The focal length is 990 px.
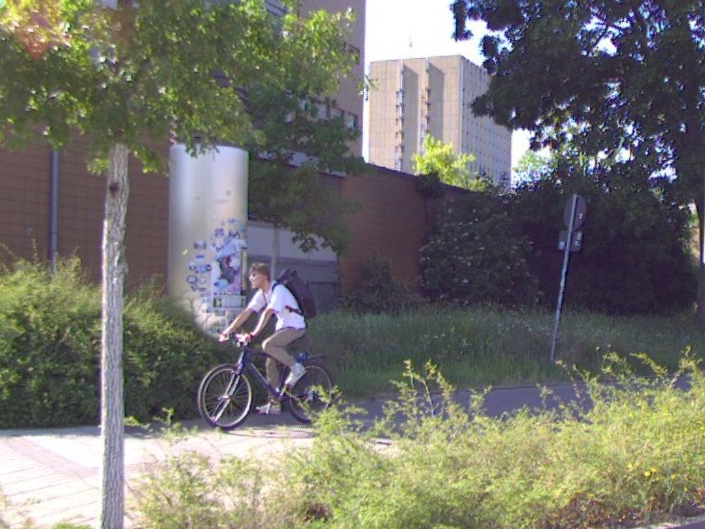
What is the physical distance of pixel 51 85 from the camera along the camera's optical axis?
5.00 metres

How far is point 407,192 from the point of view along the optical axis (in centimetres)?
3124

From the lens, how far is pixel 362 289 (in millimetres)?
27420

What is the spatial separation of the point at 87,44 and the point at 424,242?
91.4 ft

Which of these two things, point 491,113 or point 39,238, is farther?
point 491,113

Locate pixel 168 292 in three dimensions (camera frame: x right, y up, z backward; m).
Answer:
(-2.19, -0.34, -12.17)

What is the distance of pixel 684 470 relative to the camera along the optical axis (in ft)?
22.4

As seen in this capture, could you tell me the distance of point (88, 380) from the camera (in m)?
10.4

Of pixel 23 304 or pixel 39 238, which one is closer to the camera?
pixel 23 304

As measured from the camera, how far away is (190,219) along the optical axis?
12010 millimetres

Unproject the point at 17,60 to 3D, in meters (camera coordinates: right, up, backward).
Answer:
(-1.51, 0.88, -4.68)

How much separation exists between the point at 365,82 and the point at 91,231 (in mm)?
14579

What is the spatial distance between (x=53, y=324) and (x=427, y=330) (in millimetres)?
8034

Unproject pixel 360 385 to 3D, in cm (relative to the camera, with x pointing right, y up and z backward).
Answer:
(12, -151, -1280)

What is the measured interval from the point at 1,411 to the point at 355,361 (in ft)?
21.5

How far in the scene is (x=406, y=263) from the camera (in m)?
31.2

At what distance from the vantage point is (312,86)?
5.50m

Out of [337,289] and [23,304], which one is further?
[337,289]

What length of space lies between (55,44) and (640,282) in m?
32.2

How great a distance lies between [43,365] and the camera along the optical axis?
10100mm

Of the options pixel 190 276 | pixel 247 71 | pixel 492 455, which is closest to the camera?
pixel 247 71

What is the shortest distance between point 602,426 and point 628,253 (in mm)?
26708

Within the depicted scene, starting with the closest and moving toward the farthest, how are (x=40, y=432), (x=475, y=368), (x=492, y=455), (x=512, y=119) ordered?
1. (x=492, y=455)
2. (x=40, y=432)
3. (x=475, y=368)
4. (x=512, y=119)
